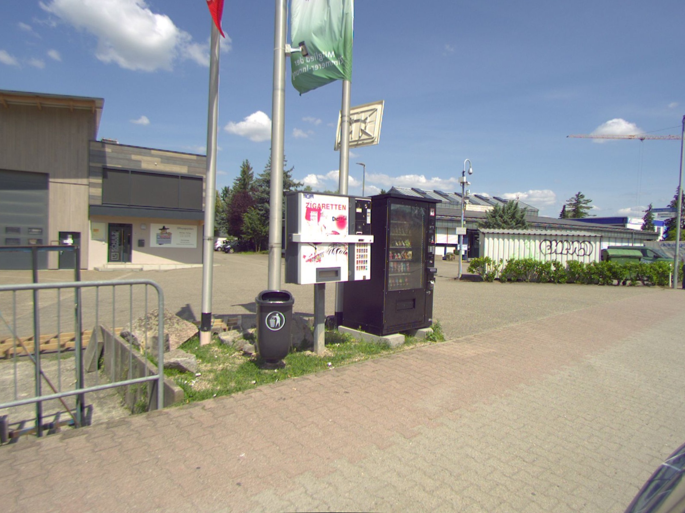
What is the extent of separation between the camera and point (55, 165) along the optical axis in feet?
80.6

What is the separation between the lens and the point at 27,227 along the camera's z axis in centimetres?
2428

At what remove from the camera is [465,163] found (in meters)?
19.7

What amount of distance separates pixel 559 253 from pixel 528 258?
49.4 inches

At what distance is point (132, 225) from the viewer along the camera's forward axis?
1066 inches

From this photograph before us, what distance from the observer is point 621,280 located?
16.9m

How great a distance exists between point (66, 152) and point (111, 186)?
2.91 m

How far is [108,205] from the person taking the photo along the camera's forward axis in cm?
2536

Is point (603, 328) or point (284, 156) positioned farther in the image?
point (603, 328)

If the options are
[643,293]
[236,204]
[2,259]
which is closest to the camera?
[643,293]

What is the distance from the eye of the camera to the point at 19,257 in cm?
2413

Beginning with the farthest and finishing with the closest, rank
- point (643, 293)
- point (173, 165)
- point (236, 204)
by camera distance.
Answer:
point (236, 204), point (173, 165), point (643, 293)

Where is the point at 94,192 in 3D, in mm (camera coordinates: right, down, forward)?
(-15201, -3760, 25658)

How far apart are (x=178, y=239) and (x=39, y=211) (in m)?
7.92

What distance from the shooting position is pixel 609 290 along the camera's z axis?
1373 centimetres

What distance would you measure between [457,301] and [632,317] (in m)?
3.40

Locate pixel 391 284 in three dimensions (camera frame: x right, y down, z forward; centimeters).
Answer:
(69, 39, 599)

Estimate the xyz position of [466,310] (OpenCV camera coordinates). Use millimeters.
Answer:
(2465, 1044, 8567)

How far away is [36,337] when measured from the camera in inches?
287

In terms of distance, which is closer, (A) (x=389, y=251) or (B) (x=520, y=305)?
(A) (x=389, y=251)

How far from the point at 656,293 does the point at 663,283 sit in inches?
182

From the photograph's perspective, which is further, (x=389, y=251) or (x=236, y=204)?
(x=236, y=204)

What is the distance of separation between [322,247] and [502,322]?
13.4ft
